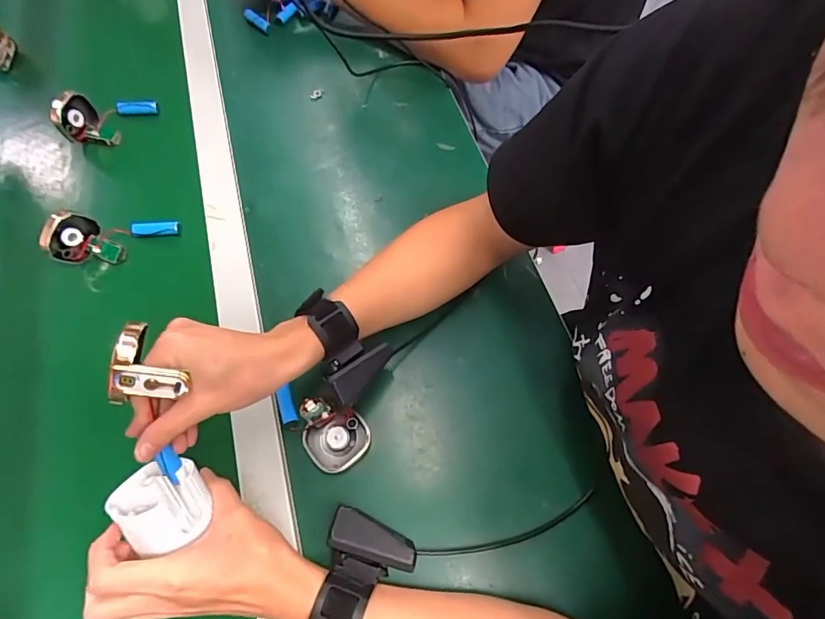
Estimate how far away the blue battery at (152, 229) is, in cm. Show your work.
Endpoints: (129, 230), (180, 227)
Actual span ≈ 5.7 cm
Span in the image = √((180 - 129)² + (230 - 227)²) = 51 px
Focal length ≈ 460 px
Depth = focal length · actual span / span in the image = 460 · 5.7 / 51 = 51.4 cm
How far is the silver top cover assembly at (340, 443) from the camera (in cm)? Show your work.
Endpoints: (308, 455), (369, 428)
Actual span ≈ 5.9 cm
Span in the image = √((369 - 308)² + (455 - 428)²) = 67 px
Depth = focal length · actual span / span in the image = 460 · 5.9 / 67 = 40.5 cm
